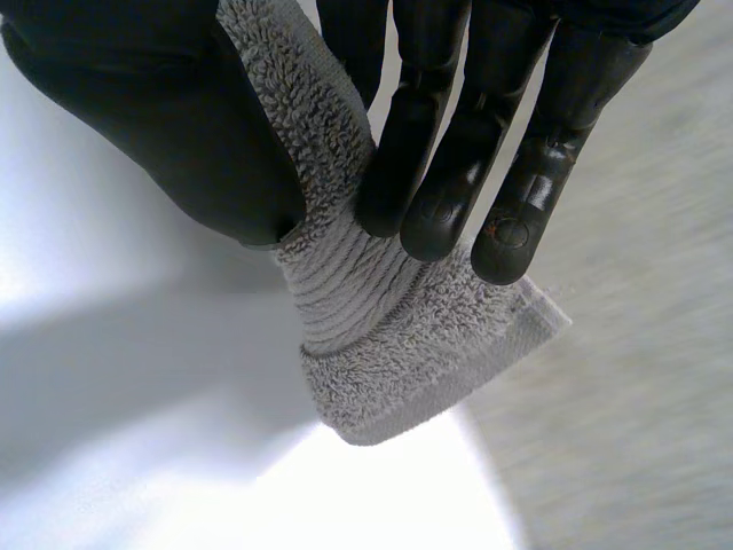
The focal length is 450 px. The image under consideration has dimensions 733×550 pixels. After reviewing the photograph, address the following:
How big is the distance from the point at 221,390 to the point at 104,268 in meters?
0.122

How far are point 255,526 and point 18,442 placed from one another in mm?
164

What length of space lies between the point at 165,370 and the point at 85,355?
55mm

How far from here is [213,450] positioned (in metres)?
0.315

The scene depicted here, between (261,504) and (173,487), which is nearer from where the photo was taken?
(173,487)

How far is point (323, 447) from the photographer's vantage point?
0.414m

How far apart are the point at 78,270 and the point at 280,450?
0.669ft

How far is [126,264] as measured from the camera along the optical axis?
32.4cm

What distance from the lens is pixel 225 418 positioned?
336mm

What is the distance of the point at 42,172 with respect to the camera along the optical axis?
30.0 centimetres

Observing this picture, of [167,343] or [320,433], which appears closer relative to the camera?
[167,343]

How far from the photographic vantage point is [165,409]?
0.299 metres

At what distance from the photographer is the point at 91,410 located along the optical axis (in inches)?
10.21

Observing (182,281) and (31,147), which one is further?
(182,281)

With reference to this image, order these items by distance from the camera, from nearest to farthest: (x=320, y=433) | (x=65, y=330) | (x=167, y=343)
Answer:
(x=65, y=330), (x=167, y=343), (x=320, y=433)

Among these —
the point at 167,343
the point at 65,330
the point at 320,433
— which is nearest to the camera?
the point at 65,330

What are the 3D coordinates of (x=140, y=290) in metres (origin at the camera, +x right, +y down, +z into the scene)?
(-0.160, 0.014, 0.323)

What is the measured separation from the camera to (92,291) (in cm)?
29.3

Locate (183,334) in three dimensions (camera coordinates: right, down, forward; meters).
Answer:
(-0.134, 0.047, 0.339)

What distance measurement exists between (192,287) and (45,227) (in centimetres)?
11.2

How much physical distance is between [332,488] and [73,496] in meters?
0.221

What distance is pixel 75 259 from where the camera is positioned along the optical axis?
11.48 inches

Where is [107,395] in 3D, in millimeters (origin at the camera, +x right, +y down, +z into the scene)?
(-155, 75, 271)
